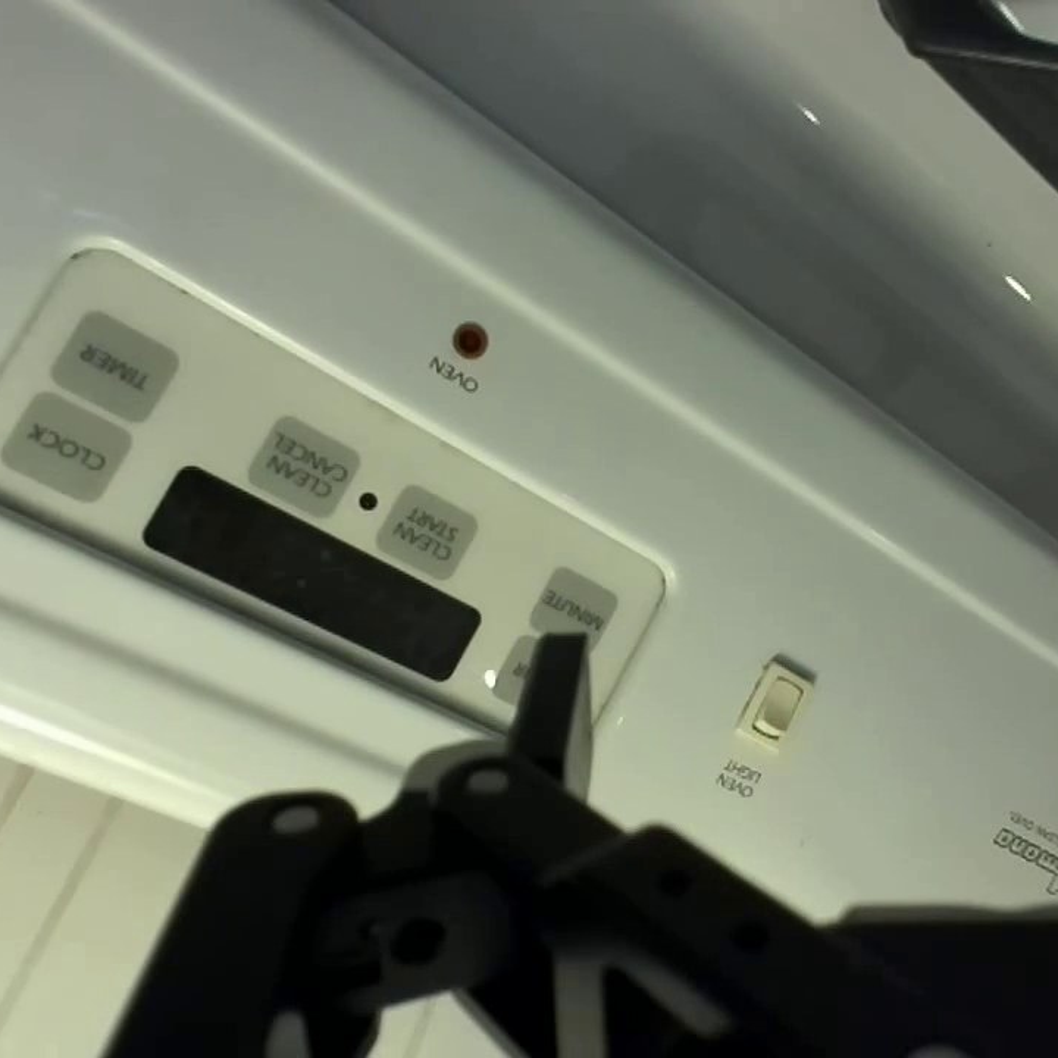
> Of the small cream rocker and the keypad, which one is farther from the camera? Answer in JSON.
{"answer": "small cream rocker"}
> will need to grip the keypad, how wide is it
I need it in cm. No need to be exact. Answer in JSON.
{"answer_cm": 5}
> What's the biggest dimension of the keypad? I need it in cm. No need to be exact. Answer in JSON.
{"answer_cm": 14}
